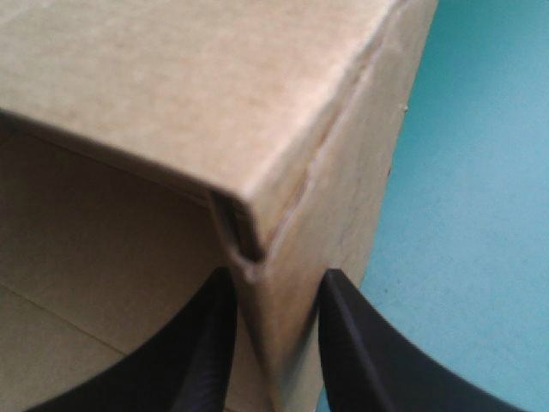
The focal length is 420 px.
- sideways and up-down end effector shift to the brown cut-cardboard box located at x=184, y=139: Left 0.02 m and up 0.06 m
